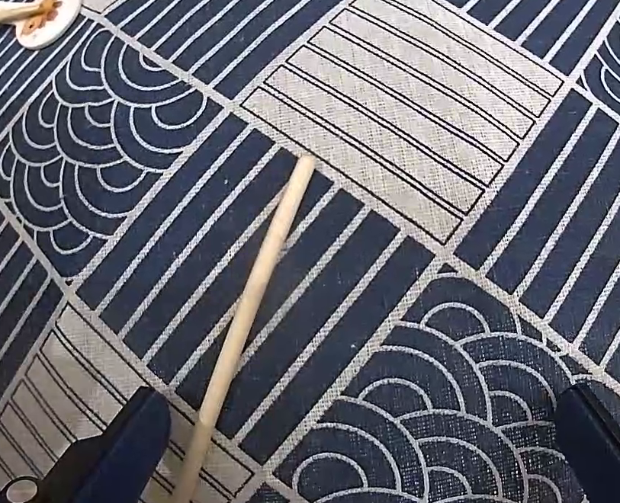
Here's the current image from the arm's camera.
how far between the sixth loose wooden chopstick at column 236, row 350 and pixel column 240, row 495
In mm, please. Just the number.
38

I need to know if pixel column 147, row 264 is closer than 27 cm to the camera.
yes

